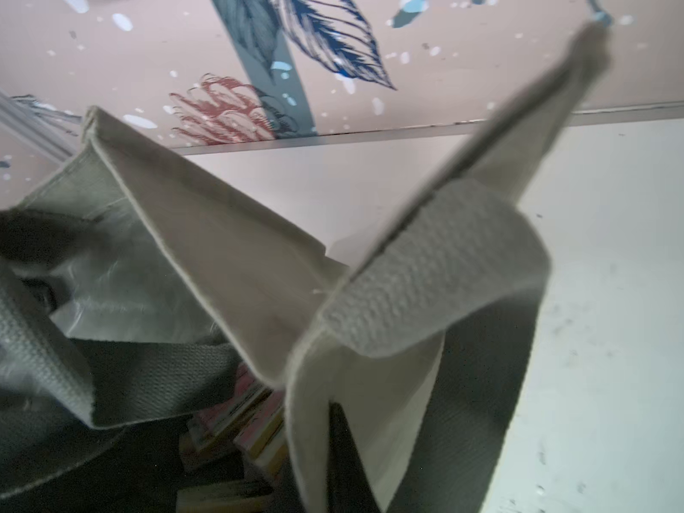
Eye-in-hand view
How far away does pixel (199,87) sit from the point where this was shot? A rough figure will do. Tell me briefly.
About 47 cm from the camera.
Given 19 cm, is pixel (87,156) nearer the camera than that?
yes
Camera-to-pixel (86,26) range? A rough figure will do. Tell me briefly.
Around 40 cm.
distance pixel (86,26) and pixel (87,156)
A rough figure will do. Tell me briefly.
That's roughly 51 cm.
